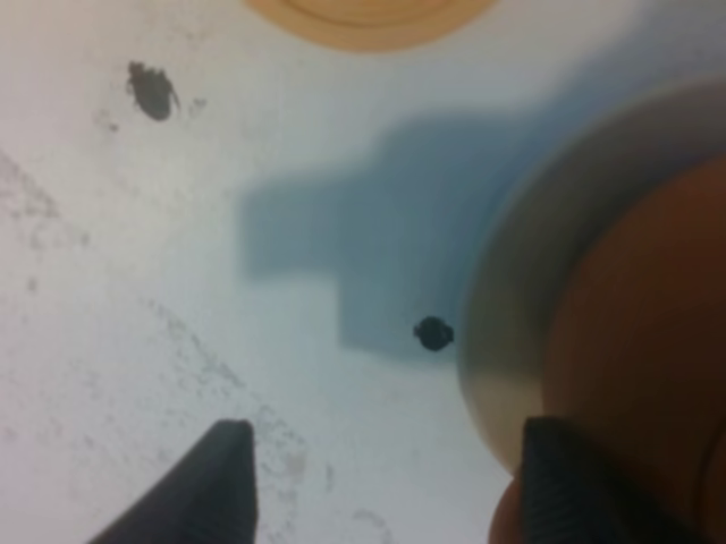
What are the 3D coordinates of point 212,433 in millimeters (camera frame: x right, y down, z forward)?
(-24, 25, 110)

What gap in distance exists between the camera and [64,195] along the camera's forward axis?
0.489 ft

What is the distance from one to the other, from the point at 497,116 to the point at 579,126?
1.7 cm

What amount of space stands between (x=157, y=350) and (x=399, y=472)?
66 millimetres

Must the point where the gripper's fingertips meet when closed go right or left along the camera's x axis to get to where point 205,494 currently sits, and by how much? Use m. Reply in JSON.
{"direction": "left", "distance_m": 0.023}

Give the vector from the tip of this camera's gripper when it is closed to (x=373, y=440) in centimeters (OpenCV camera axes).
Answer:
(0.0, 1.1, 4.9)

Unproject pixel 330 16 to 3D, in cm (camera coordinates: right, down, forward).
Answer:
(-0.7, -4.8, 13.1)

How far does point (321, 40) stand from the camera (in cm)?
13.4

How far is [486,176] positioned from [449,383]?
50mm

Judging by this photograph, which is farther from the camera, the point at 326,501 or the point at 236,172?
the point at 326,501

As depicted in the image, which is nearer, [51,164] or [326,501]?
[51,164]

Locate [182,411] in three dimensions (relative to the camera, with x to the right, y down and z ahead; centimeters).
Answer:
(-4.4, 3.3, 16.8)

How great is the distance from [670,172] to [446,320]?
0.182 feet

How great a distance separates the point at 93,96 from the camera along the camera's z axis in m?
0.141

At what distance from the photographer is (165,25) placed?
0.136 metres

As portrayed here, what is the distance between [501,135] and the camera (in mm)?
141

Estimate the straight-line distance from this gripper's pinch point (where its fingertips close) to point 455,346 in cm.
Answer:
4.5

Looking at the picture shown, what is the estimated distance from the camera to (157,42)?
13.7 cm

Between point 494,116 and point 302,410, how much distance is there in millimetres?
81

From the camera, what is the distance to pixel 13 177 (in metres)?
0.148

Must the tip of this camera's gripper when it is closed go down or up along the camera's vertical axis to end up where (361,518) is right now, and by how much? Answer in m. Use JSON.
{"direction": "down", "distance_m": 0.033}

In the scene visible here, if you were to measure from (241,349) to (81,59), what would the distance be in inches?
2.75

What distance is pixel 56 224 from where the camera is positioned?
0.152m

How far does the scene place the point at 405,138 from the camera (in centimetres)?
14.2

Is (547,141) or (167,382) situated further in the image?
(167,382)
